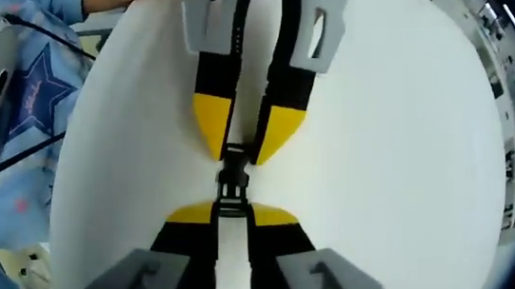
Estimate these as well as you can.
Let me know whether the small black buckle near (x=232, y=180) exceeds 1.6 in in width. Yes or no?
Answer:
no
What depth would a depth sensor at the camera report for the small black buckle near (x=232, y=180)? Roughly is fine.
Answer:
About 5 in from the camera.
